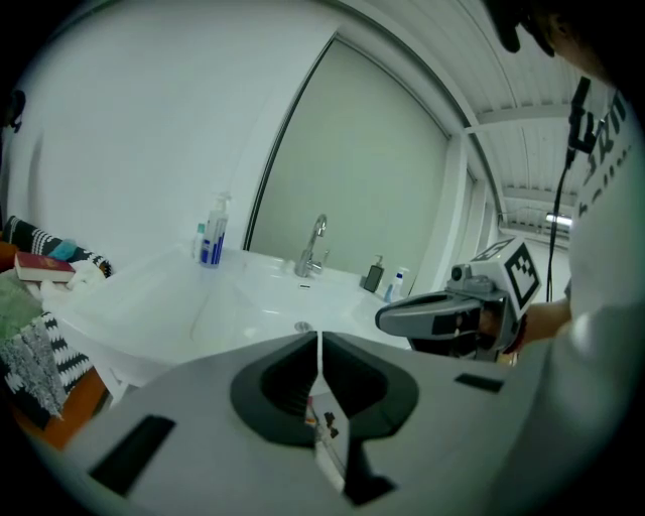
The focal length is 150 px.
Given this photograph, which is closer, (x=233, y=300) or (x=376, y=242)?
(x=233, y=300)

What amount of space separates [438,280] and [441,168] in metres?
1.192

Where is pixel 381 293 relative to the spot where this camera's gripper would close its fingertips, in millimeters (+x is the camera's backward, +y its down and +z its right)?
(-647, 135, 304)

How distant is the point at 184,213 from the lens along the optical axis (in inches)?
17.65

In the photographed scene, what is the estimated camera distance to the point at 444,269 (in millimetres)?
1322

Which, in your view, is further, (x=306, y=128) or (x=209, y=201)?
(x=306, y=128)

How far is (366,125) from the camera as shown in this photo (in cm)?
81.7

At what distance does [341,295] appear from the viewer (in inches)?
24.14

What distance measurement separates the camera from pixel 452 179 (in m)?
1.216

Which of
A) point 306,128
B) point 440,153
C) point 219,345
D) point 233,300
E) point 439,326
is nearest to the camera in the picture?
point 439,326

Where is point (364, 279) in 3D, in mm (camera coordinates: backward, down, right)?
(-813, 120, 233)

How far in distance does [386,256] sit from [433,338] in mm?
1125

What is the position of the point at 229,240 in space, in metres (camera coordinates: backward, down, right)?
(-0.544, -0.069, -0.363)

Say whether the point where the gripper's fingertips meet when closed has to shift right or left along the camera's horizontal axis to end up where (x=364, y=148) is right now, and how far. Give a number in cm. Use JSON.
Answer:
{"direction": "right", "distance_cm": 27.1}

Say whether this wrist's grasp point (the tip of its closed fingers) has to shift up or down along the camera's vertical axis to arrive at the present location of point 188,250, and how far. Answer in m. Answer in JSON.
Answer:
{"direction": "up", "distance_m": 0.080}

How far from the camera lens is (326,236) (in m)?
0.910

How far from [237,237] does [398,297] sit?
743mm

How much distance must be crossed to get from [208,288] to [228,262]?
21.1 cm

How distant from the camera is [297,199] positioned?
0.789m

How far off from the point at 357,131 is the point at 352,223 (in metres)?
0.615

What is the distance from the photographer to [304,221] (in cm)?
83.6

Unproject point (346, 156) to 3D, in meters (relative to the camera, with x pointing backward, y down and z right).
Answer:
(-0.827, -0.620, 0.149)

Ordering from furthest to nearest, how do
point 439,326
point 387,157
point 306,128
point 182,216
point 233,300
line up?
point 387,157 > point 306,128 > point 182,216 > point 233,300 > point 439,326

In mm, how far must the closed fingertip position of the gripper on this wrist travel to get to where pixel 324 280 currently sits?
570

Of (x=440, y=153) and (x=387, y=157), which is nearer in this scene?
(x=387, y=157)

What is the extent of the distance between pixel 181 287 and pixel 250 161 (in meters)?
0.499

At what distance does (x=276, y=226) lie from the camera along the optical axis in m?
0.783
